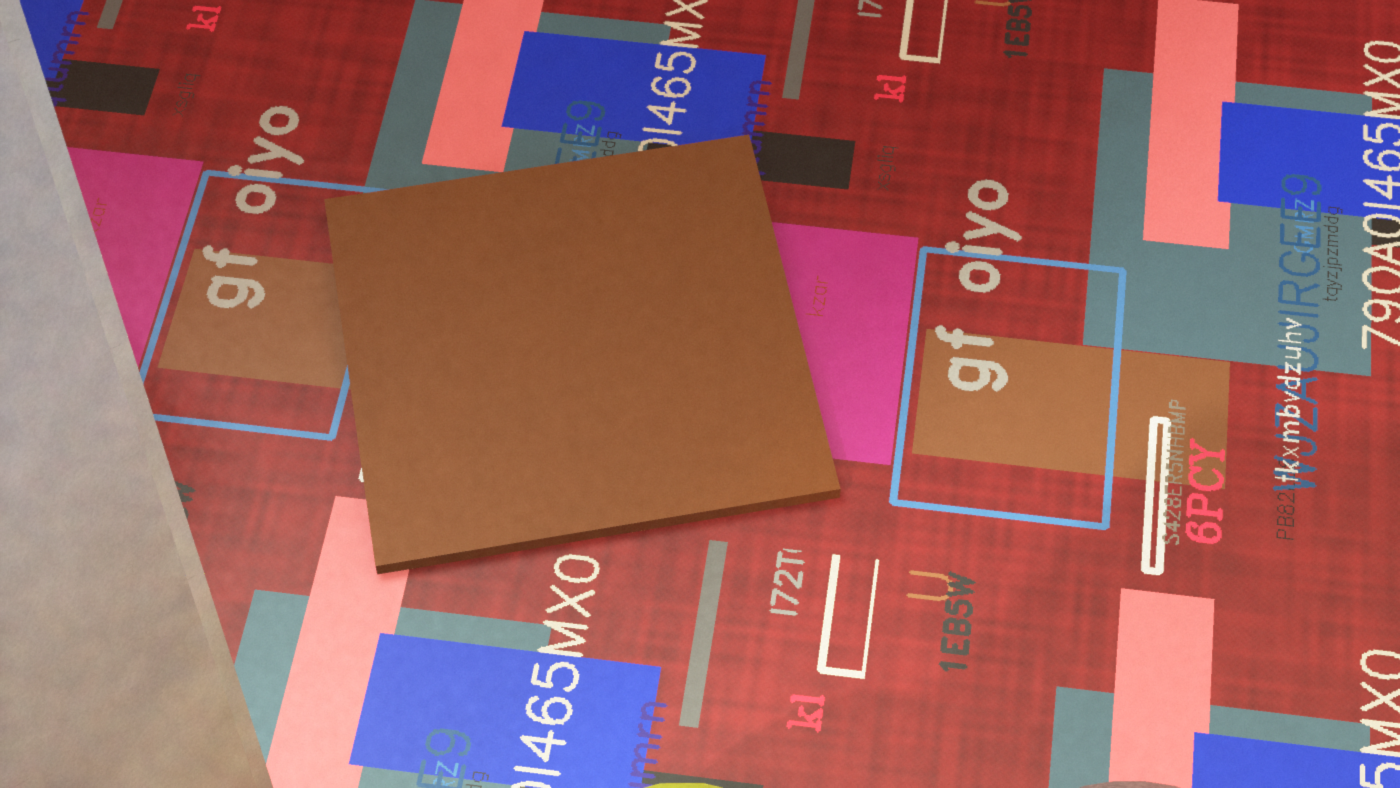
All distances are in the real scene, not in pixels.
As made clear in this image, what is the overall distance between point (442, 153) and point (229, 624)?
5.34 inches

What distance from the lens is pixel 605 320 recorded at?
0.614m

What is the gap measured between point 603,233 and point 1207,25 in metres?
0.164

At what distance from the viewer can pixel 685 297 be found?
0.618 m

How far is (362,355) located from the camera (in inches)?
23.99

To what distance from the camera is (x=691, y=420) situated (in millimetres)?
598

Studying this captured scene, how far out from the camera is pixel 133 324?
61.9 centimetres

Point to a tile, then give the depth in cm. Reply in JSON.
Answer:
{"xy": [573, 354], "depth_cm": 60.9}

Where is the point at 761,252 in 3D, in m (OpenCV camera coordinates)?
(0.014, -0.033, 0.625)

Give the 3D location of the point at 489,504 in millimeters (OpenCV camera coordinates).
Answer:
(-46, 24, 587)

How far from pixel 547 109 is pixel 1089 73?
13.4 cm

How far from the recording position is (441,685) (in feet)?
1.856

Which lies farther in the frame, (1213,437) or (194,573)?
(1213,437)

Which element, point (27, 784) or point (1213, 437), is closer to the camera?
point (27, 784)

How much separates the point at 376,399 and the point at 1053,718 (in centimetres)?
16.7

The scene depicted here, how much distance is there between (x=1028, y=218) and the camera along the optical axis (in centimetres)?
63.4

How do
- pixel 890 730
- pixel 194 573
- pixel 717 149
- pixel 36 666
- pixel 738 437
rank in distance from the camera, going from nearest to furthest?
1. pixel 36 666
2. pixel 194 573
3. pixel 890 730
4. pixel 738 437
5. pixel 717 149

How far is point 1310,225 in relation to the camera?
2.074 ft
